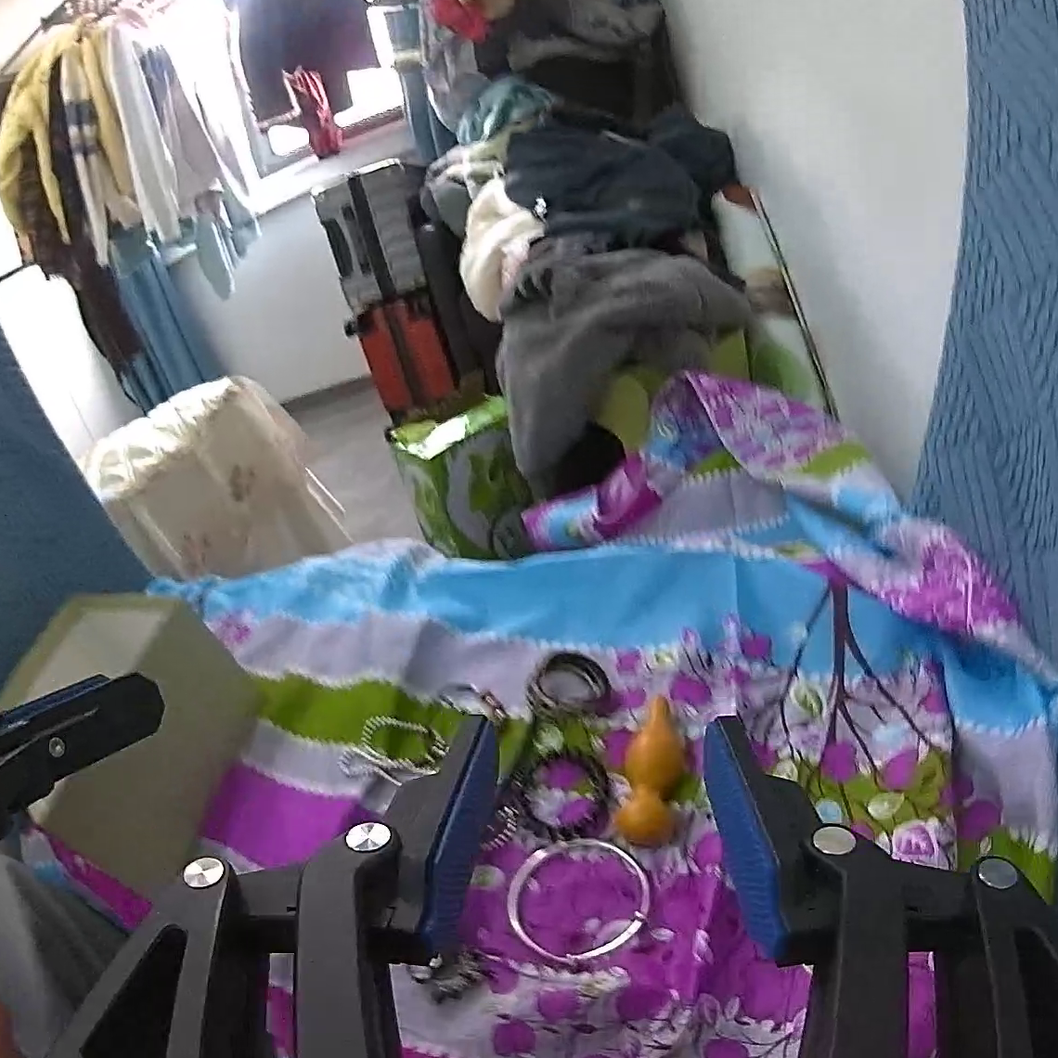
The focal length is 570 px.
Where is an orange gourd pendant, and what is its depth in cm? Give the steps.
Location: (651, 781)
Endpoints: (622, 767), (686, 778)
Size in pixels = √((686 - 622)² + (778 - 767)²) = 65 px
Actual size ≈ 3.2 cm
Distance from the camera = focal length × actual size / size in pixels = 570 × 3.2 / 65 = 28.1 cm
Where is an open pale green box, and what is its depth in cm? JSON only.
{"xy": [185, 750], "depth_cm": 28.0}
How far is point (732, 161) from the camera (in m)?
0.816
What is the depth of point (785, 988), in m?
0.188
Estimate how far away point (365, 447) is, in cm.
173.1
